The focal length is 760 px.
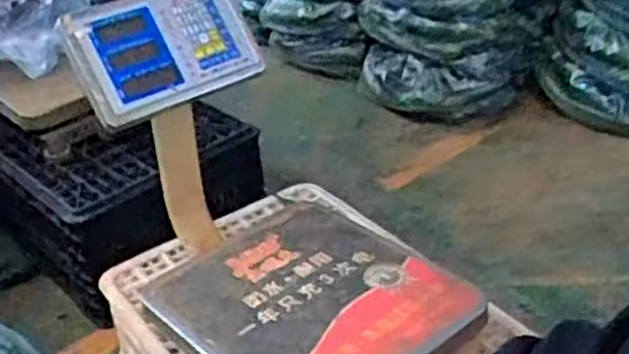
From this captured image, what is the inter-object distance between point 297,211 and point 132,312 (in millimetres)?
278

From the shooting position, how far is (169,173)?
1.054m

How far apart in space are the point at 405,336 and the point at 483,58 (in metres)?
1.105

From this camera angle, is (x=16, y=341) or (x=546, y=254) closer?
(x=16, y=341)

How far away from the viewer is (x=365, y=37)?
1995 millimetres

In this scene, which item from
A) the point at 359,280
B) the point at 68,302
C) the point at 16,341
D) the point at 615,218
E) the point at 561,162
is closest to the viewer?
the point at 16,341

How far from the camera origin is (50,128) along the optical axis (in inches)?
49.92

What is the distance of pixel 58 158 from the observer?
1337 mm

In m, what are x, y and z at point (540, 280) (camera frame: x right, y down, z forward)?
(0.400, 0.183, 1.371)

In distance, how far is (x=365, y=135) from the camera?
1.859 meters

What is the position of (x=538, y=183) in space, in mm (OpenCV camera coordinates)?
(468, 13, 1622)

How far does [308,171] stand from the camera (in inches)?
67.78

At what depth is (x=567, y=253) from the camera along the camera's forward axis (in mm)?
1430

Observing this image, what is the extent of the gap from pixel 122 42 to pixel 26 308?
0.689m

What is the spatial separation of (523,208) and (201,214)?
0.724m

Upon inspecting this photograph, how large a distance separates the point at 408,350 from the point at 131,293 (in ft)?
1.497

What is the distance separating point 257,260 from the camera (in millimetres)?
1018

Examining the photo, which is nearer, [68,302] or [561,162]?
[68,302]

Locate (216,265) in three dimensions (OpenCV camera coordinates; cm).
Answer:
(-13.0, 11.7, 100.0)

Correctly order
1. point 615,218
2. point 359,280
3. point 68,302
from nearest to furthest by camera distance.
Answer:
point 359,280, point 68,302, point 615,218

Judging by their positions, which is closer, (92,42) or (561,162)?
(92,42)

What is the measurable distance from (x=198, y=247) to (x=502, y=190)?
0.741 meters

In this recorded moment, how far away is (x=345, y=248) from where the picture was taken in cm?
101.5
